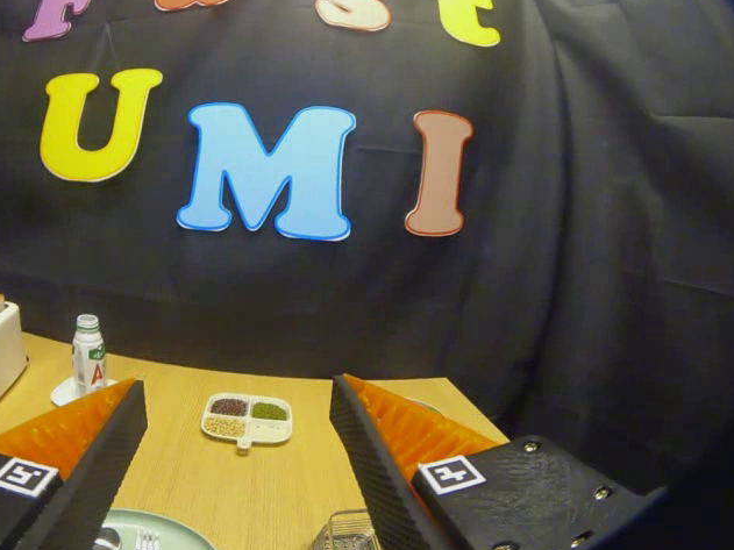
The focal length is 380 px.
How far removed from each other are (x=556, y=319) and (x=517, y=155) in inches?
17.60

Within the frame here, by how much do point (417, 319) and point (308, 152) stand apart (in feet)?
1.515

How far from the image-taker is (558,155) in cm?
83.3

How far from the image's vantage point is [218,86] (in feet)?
2.096

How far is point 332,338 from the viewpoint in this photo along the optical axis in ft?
2.643

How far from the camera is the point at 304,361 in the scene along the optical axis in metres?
0.804

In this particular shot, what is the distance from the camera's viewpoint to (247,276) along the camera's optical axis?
736mm

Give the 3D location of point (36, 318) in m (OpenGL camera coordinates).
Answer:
(-0.757, -0.148, -0.650)

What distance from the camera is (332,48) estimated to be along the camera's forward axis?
2.206 ft

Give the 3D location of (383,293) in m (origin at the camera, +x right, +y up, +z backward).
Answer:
(0.036, -0.045, -0.807)

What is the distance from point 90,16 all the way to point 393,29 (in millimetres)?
736

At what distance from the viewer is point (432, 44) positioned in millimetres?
719

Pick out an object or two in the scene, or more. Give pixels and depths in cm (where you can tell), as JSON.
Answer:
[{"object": "shiny metal spoon", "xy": [101, 547]}, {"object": "green label", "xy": [94, 355], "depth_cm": 47.8}, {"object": "pale wood-grain worktop", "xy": [247, 486], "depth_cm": 43.5}]

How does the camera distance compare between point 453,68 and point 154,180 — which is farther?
point 453,68

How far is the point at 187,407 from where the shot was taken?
59.6cm

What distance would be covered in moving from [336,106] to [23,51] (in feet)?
2.704

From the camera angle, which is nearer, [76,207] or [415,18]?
[76,207]

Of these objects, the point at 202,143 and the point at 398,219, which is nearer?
the point at 202,143
